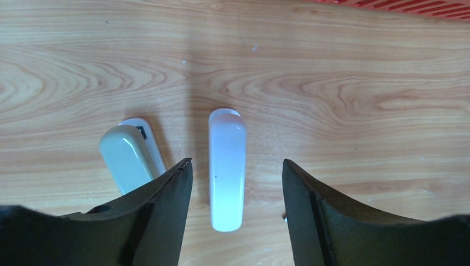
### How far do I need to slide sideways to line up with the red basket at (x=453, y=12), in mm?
right: 207 millimetres

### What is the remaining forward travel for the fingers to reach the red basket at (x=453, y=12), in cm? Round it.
about 16 centimetres

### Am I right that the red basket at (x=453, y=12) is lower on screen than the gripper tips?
no

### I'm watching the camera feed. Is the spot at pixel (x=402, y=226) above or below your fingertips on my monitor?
below

